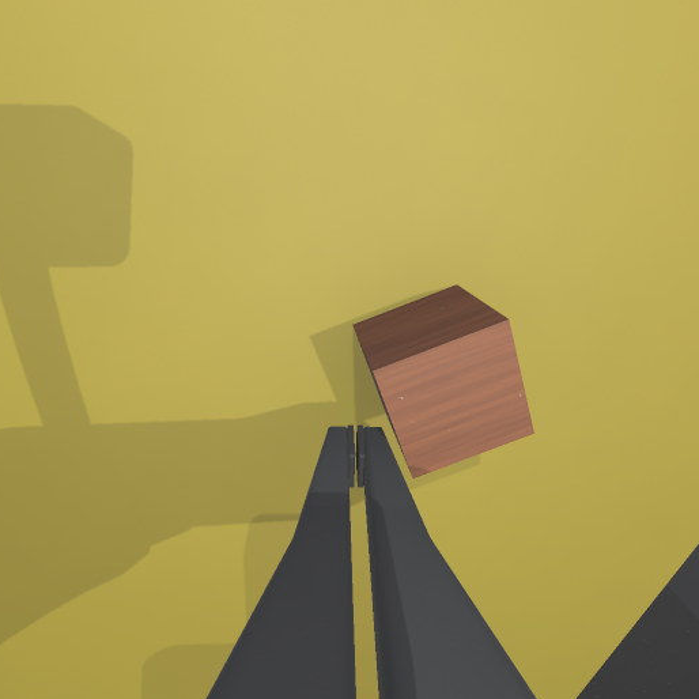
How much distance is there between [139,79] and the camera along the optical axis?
124mm

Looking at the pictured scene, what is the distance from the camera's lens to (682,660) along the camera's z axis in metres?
1.39

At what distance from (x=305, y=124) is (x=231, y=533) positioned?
0.528 ft

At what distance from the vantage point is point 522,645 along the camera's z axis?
0.796 ft

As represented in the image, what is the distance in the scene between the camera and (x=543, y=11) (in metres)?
0.13

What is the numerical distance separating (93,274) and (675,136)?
0.652 feet

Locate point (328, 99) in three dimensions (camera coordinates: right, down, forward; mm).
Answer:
(-6, -75, 133)

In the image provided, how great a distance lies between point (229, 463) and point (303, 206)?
0.336 ft

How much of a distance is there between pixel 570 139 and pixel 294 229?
95 mm

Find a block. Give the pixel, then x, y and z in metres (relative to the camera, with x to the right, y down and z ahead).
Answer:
[446,378], at (0.028, 0.008, 0.128)

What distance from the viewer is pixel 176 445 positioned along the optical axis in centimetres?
17.0

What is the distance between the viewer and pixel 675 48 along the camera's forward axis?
0.14 m

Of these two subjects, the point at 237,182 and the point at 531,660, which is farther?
the point at 531,660

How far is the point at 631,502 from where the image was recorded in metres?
0.21

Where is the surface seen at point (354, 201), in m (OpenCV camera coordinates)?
(0.001, -0.048, 0.145)

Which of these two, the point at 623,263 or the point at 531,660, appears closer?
the point at 623,263

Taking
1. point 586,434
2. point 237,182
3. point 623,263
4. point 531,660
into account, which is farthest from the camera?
point 531,660

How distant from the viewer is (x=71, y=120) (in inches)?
4.95
